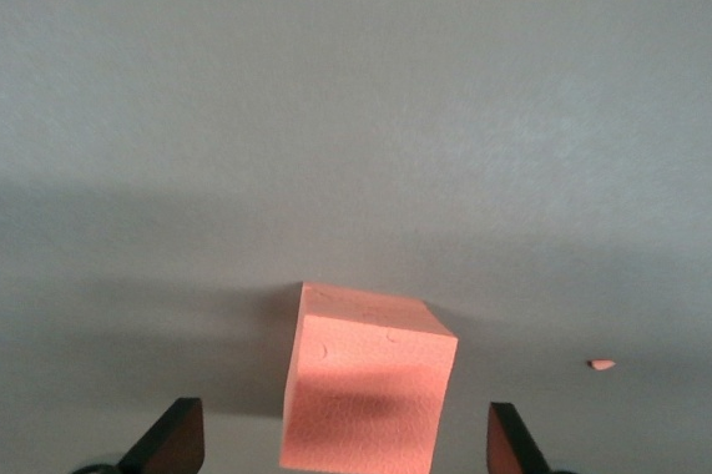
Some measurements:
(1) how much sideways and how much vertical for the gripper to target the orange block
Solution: Right 8 mm, up 20 mm
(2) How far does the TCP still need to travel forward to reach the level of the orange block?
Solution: 13 mm
